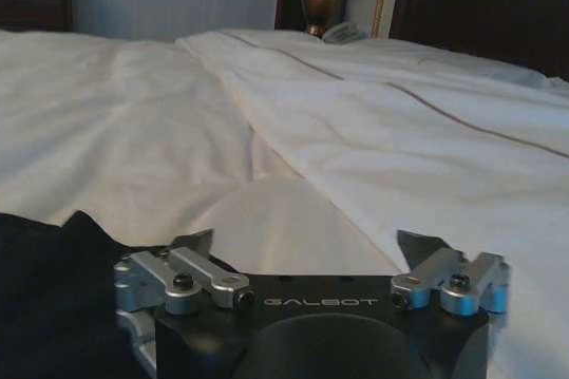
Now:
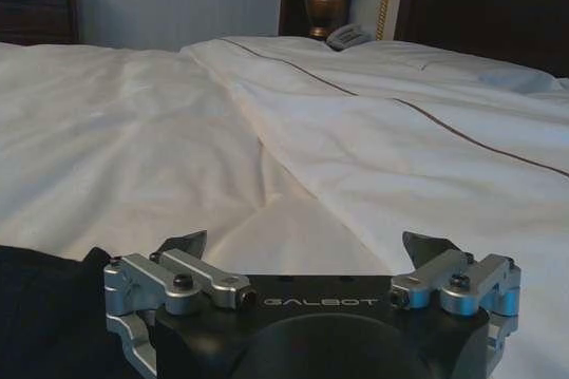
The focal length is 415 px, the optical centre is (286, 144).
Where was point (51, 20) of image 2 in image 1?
[45, 12]
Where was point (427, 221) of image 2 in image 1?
[413, 194]
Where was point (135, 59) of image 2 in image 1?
[128, 48]
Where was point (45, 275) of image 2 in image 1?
[26, 237]
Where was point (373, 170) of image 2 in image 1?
[362, 149]
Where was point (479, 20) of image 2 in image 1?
[473, 20]
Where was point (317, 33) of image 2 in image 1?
[312, 31]
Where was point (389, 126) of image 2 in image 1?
[379, 108]
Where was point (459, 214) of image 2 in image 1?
[446, 188]
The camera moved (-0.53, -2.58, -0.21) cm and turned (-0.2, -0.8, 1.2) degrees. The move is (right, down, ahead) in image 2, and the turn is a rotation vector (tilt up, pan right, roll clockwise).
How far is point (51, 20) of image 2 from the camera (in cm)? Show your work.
In image 1: (45, 12)
Lens distortion: small
Without the rotation = (45, 12) rotated by (0.2, 0.8, -1.2) degrees = (50, 16)
Shift in y = 16 - 20 = -4 px, too small to triangulate
Estimated depth: about 253.5 cm
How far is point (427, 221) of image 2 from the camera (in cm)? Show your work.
In image 1: (413, 194)
Lens distortion: small
Without the rotation = (413, 194) rotated by (0.2, 0.8, -1.2) degrees = (420, 190)
Shift in y = 190 - 221 = -31 px
Pixels from centre = 190 - 144 = 46 px
Depth = (focal length * move down - pixels from centre * move ahead) / shift = (415 * (-2.58) - 46 * (-0.21)) / (-31) = (-1070.7 - (-9.66)) / (-31) = -1061.04 / (-31) = 34.2 cm
